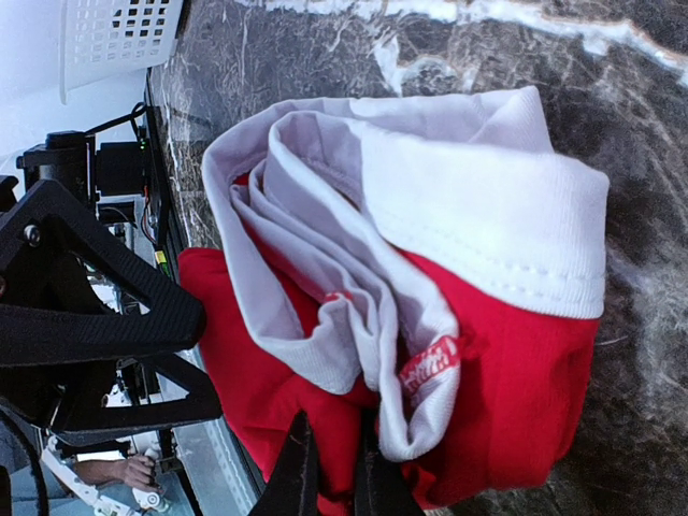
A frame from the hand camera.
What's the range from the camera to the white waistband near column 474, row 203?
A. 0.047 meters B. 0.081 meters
A
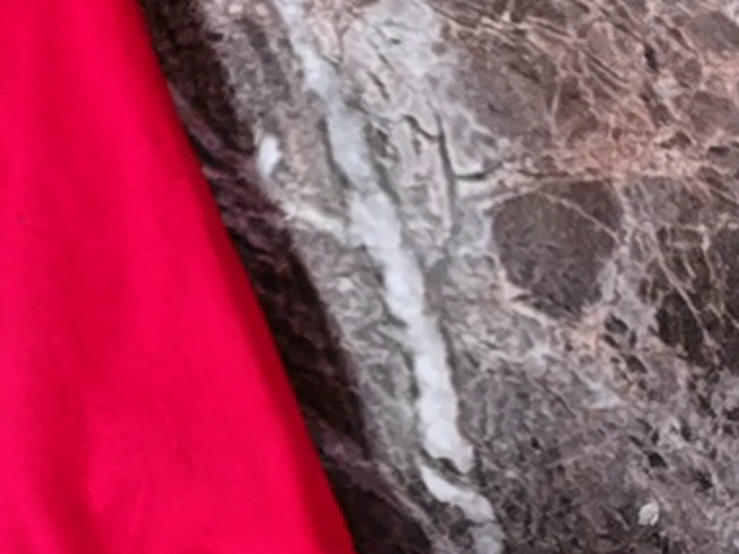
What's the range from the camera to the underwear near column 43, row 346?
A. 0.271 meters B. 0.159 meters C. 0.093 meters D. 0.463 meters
C
